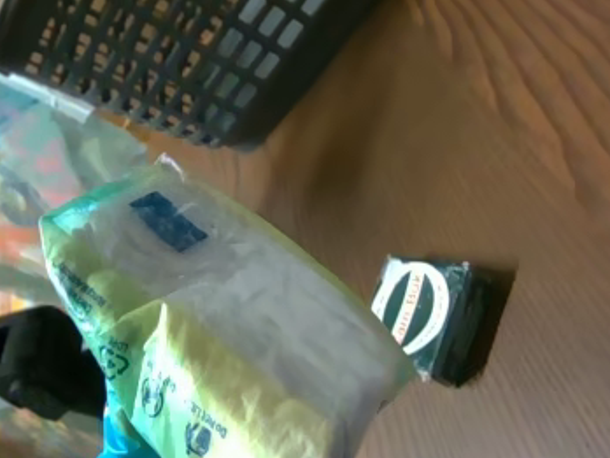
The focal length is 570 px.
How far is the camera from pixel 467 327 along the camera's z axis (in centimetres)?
30.5

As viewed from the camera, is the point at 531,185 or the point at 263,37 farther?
the point at 263,37

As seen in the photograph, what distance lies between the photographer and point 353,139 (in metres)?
0.480

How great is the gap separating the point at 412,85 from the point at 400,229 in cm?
12.2

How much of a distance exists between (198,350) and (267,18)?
48.9cm

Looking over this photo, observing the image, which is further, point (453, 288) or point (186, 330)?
point (453, 288)

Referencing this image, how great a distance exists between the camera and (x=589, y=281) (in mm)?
279

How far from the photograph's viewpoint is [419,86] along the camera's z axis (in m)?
0.440

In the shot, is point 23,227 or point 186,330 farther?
point 23,227

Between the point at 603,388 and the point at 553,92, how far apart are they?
0.169 m

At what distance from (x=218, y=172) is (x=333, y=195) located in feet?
0.800

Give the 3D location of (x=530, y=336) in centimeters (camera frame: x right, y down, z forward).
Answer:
(10.9, 5.3, 29.0)

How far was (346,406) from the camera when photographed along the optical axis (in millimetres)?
72

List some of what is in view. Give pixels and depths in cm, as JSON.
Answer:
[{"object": "packet", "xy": [225, 365], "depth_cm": 7.2}]

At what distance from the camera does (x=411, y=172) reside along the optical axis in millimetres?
407

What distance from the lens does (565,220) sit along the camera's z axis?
0.302 meters

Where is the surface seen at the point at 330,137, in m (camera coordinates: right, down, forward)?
(0.021, -0.079, 0.508)

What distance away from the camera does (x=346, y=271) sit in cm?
41.8
